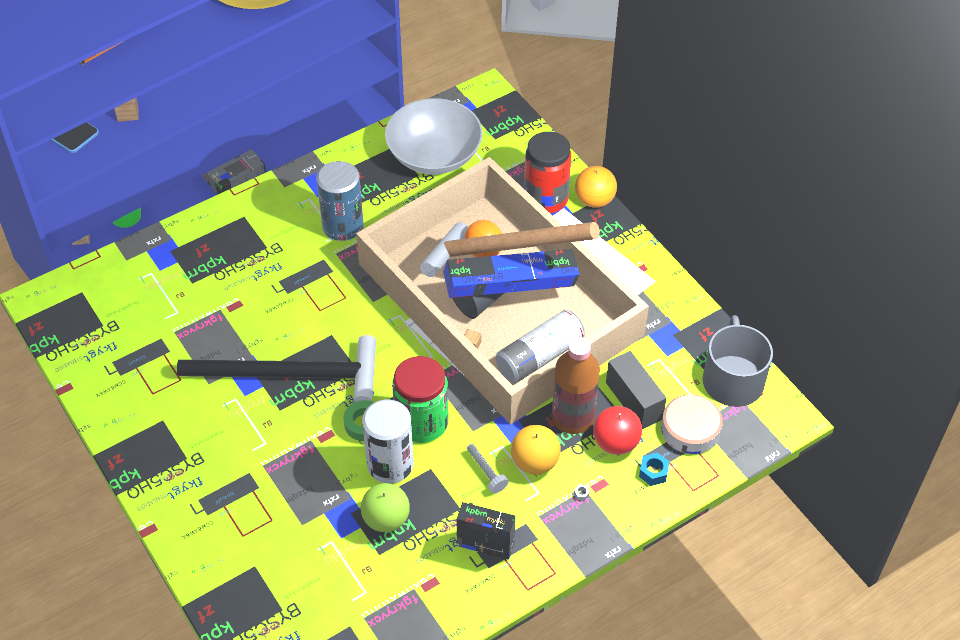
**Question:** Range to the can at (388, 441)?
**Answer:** approximately 2.05 meters

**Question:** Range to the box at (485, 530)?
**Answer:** approximately 2.02 meters

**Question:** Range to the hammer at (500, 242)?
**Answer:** approximately 2.22 meters

